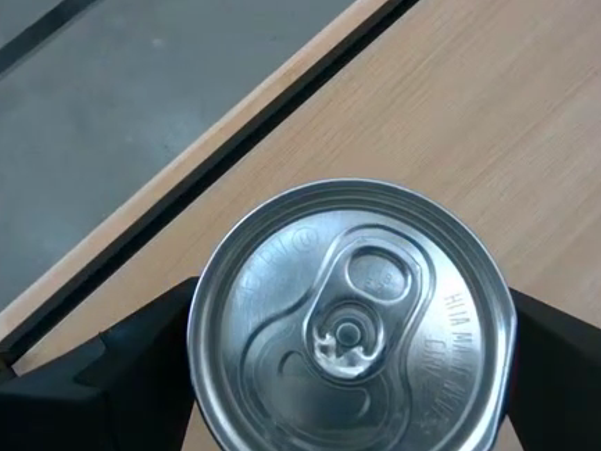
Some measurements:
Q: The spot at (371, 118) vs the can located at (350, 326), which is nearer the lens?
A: the can located at (350, 326)
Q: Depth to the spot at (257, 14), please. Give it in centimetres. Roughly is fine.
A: 122 centimetres
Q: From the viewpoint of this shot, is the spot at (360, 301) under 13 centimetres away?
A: yes
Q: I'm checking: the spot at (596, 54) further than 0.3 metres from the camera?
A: no
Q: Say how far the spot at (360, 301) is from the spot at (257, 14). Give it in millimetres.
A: 1296 millimetres
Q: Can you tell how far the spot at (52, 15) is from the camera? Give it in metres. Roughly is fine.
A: 1.30 metres
